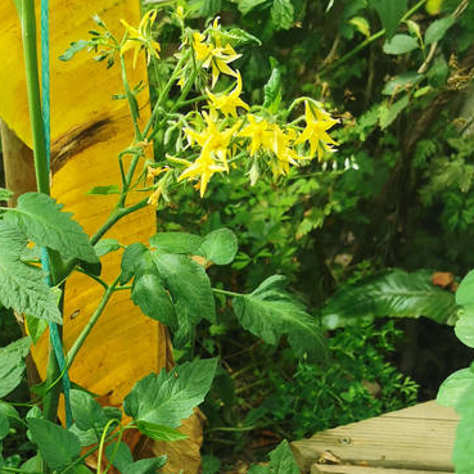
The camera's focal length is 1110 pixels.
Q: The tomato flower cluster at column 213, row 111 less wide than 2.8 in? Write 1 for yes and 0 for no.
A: 0
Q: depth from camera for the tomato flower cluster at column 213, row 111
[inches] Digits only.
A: 23.3
